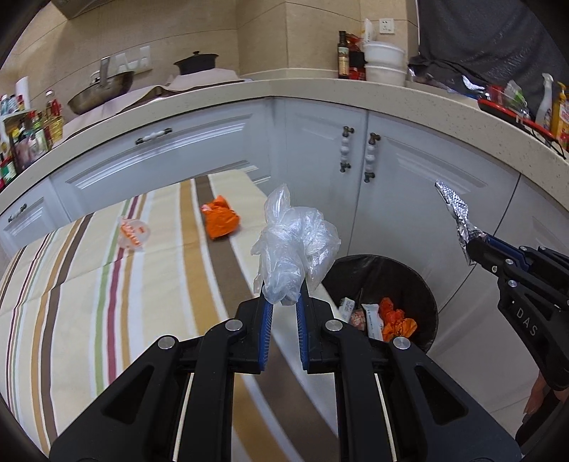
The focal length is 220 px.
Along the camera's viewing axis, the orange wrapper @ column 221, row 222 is 249 mm out.
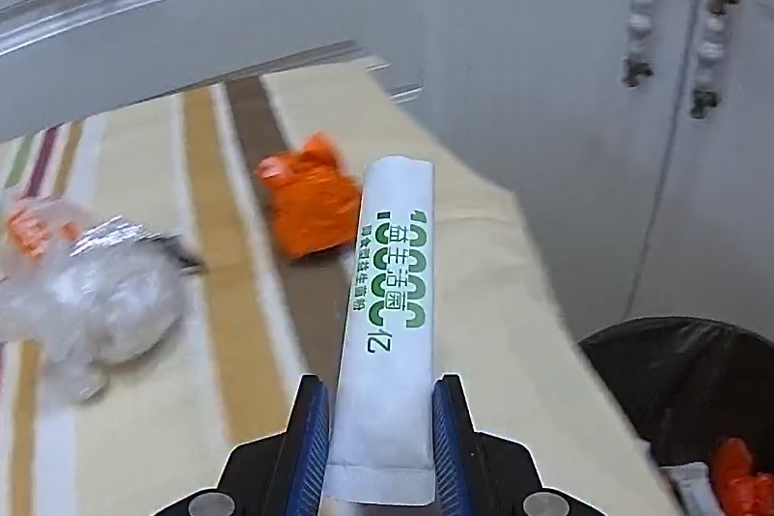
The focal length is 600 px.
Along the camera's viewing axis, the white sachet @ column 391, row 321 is 134 mm out.
